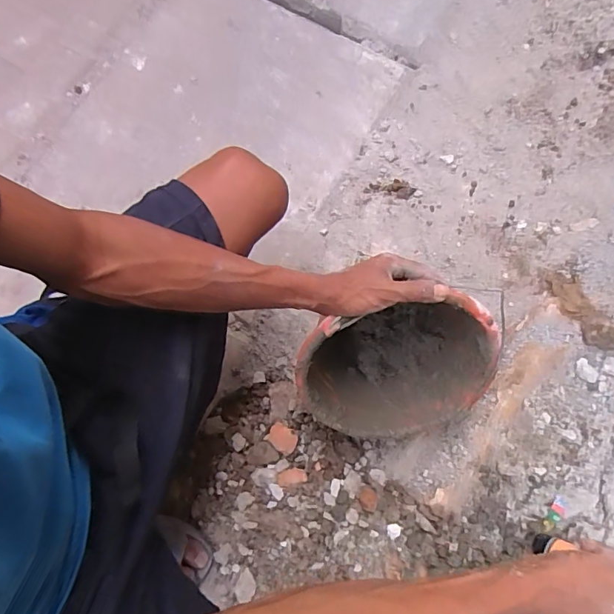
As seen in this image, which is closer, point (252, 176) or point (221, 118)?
point (252, 176)

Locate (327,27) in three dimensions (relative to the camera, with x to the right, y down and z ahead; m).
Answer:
(0.041, -0.562, 0.957)

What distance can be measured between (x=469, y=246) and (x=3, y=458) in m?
0.716

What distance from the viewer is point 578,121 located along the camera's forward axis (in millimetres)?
839

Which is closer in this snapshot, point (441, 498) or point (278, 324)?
point (441, 498)

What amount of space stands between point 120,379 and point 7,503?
219 millimetres

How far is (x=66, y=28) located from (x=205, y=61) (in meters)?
0.358

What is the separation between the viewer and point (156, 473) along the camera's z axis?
47.7 centimetres

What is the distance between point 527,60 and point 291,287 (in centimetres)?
74.3

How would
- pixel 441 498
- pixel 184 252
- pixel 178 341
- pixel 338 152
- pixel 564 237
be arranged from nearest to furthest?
pixel 184 252
pixel 178 341
pixel 441 498
pixel 564 237
pixel 338 152

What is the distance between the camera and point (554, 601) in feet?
1.198

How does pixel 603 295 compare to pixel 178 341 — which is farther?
pixel 603 295

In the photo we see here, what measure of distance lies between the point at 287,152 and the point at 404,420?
0.513 metres

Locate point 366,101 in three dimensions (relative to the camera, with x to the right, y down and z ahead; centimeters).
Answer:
(11.2, -39.0, 90.3)

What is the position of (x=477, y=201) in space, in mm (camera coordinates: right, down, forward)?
(293, -180, 815)

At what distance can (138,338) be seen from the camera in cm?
48.2

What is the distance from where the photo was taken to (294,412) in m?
0.745

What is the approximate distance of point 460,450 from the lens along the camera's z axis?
2.245ft

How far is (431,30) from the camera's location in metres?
0.938

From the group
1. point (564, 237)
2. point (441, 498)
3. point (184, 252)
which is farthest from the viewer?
point (564, 237)

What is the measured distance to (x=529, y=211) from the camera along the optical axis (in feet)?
2.586

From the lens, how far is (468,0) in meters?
0.963

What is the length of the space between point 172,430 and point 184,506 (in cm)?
29.1
